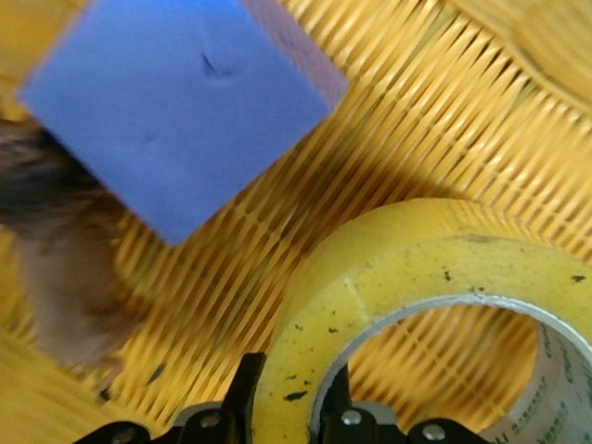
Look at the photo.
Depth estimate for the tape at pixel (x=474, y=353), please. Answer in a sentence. The distance from the camera to the tape at pixel (x=474, y=353) is 196 millimeters.
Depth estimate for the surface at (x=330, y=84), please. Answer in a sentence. The distance from the camera to the surface at (x=330, y=84) is 137 millimeters.
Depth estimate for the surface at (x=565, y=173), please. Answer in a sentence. The distance from the camera to the surface at (x=565, y=173) is 171 millimeters.
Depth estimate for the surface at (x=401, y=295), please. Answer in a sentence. The distance from the camera to the surface at (x=401, y=295) is 114 millimeters.
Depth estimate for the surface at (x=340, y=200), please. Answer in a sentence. The distance from the camera to the surface at (x=340, y=200) is 186 millimeters.
